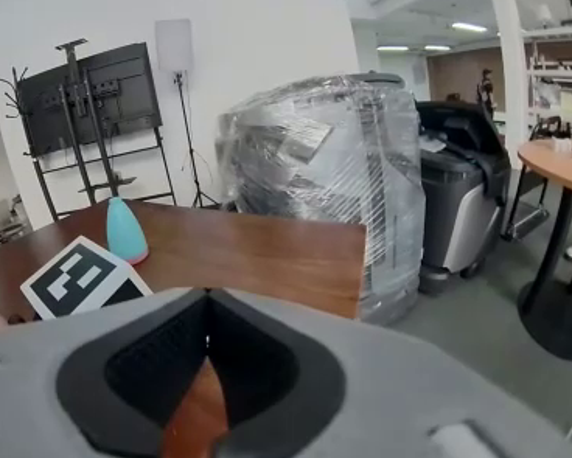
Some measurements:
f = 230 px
How far are the spot at <302, 140> and the spot at <13, 48> from each other, in mm? Around 2517 millimeters
is the spot at <411, 75> more distant from the lens than the spot at <302, 140>
Reply YES or NO. YES
If I'm looking through this camera, how far away is the spot at <265, 120>, in mm? Around 604 millimeters
What's the camera depth reading for the spot at <205, 118>, in mm? Around 1645 millimeters
